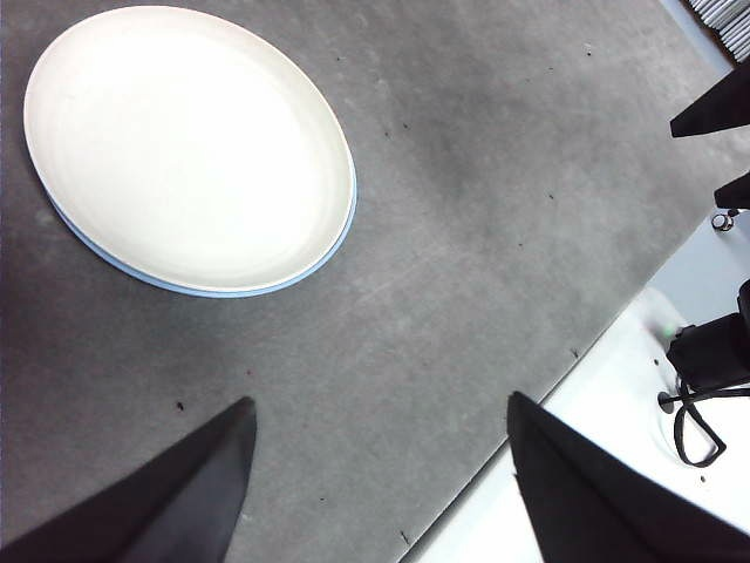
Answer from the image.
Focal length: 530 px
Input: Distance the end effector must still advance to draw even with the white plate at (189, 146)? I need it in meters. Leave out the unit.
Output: 0.270
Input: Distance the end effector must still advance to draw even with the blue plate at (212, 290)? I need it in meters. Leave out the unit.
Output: 0.195
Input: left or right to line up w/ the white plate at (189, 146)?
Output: left
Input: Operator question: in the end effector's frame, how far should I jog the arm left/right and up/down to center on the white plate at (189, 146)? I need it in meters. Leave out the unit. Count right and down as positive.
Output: -0.134, -0.030
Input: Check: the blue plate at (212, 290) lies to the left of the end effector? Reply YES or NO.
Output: YES.
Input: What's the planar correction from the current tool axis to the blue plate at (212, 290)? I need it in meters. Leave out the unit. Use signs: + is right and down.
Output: -0.105, 0.047
